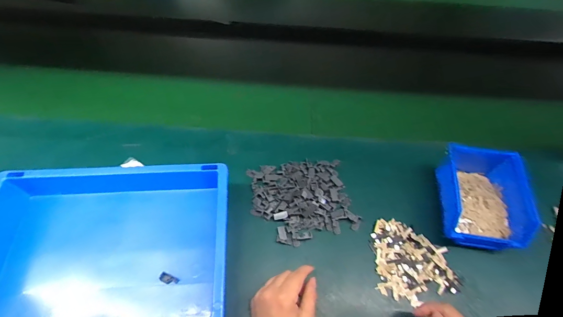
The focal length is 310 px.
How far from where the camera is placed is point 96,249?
0.431 metres

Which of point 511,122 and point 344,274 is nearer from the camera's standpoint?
point 344,274

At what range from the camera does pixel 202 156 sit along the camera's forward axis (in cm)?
52.1

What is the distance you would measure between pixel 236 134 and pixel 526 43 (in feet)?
2.332

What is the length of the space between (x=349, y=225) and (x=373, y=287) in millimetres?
92

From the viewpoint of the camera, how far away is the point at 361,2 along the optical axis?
3.008 ft

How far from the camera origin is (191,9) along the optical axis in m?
1.157

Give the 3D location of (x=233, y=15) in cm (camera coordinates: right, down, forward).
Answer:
(-18.2, -54.2, 117.4)

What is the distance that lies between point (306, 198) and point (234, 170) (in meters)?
0.129

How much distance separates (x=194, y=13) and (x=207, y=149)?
85.2 centimetres

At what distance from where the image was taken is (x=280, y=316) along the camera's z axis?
0.348 m

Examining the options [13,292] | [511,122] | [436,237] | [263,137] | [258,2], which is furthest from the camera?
[258,2]

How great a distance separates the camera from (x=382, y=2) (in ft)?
2.839

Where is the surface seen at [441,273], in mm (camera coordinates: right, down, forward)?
(230, 165, 443)

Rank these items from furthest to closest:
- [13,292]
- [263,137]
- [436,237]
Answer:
[263,137] → [436,237] → [13,292]

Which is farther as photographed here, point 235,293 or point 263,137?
point 263,137

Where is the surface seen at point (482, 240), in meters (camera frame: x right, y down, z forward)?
(0.290, 0.119, 0.446)

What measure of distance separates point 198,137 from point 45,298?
0.999 feet

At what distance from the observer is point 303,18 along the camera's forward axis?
3.606 ft

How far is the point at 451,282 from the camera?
44.1cm

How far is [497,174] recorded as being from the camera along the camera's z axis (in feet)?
1.597

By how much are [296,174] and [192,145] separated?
186mm

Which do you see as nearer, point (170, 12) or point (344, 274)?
point (344, 274)
